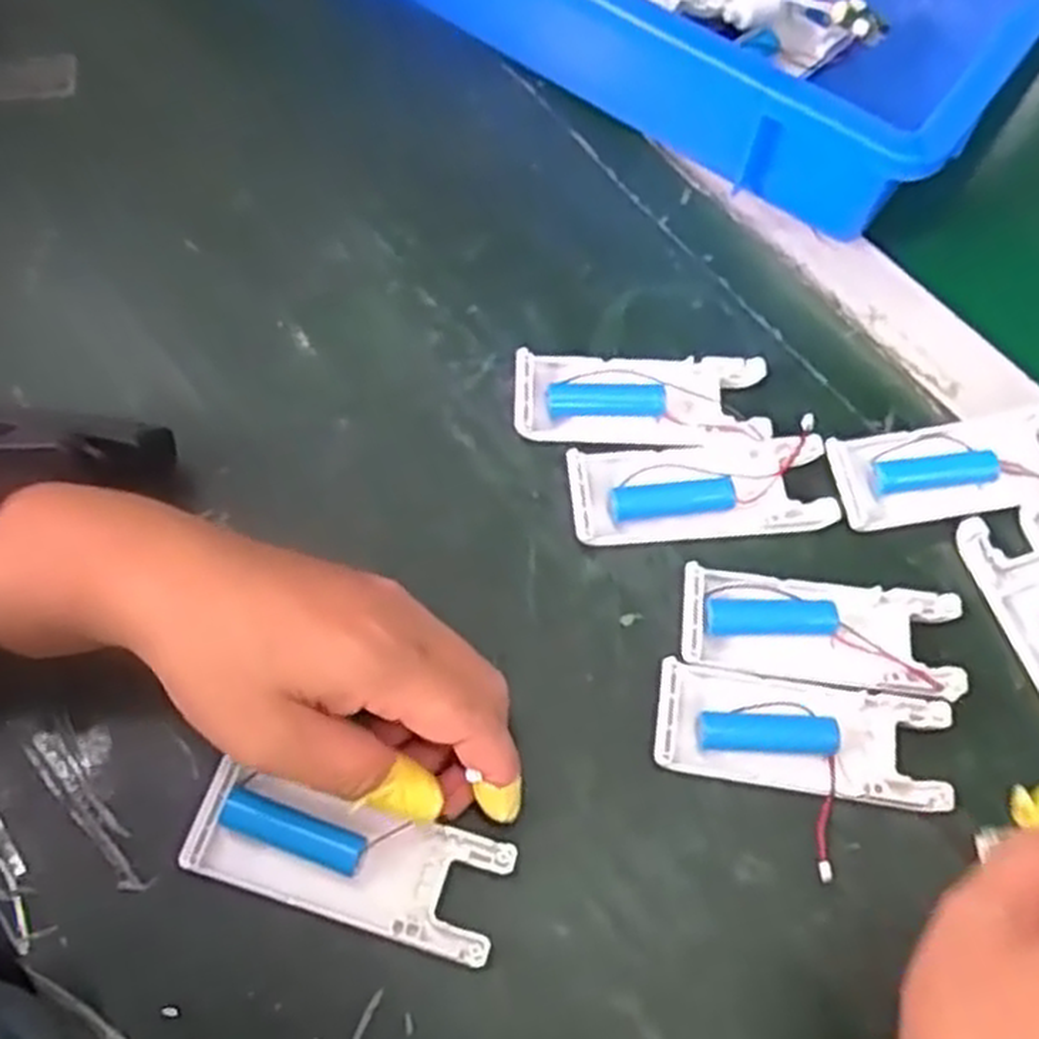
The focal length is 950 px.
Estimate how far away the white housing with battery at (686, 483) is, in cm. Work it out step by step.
Endpoints: (573, 517), (837, 500)
Real span: about 10.7 cm
Apparent span = sqrt((837 - 573)^2 + (517 - 500)^2) = 265 px
Depth = focal length * real span / apparent span = 950 * 10.7 / 265 = 38.4 cm
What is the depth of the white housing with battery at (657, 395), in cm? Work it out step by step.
Endpoints: (514, 412), (770, 422)
Real span: about 10.9 cm
Apparent span = sqrt((770 - 514)^2 + (422 - 412)^2) = 256 px
Depth = focal length * real span / apparent span = 950 * 10.9 / 256 = 40.4 cm
